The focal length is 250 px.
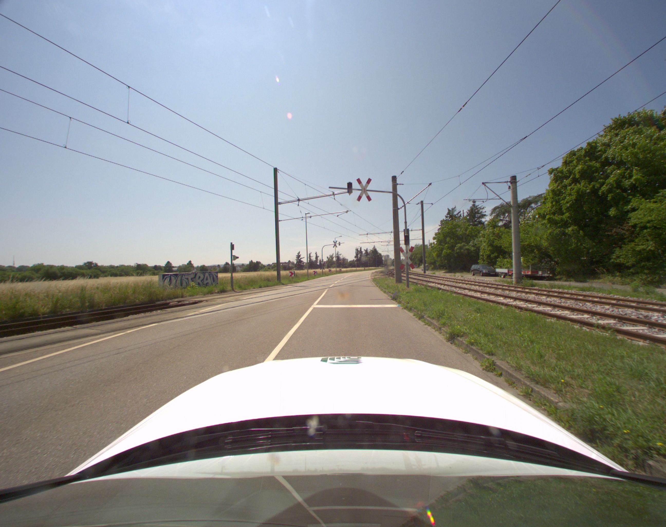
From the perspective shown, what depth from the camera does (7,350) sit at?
4.79 m

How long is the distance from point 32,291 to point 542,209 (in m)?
33.7

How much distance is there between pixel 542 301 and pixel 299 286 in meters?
14.7

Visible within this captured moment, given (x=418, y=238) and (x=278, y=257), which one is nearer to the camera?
(x=278, y=257)

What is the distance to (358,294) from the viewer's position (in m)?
13.1

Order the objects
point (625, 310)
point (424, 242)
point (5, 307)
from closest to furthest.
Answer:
point (625, 310)
point (5, 307)
point (424, 242)

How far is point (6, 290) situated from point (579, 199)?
31.0 m

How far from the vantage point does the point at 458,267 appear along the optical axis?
149ft

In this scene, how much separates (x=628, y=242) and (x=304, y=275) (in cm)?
2960

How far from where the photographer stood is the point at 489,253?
33567mm

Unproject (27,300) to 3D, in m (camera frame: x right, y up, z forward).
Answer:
(-10.65, -1.32, 8.55)

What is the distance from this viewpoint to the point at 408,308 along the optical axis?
819cm

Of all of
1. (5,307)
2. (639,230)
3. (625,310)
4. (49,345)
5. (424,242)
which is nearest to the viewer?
(49,345)

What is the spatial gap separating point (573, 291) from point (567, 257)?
10.3 m

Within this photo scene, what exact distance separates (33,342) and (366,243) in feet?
139

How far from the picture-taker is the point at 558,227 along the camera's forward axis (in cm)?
1973

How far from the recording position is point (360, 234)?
151 feet

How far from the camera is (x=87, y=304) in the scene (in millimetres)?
10110

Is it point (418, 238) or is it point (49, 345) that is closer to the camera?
point (49, 345)

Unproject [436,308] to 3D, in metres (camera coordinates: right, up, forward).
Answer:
(2.44, -1.13, 6.16)

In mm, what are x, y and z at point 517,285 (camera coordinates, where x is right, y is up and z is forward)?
(10939, -1417, 15143)

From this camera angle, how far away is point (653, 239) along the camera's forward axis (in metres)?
14.3

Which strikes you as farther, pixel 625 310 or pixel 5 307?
pixel 5 307
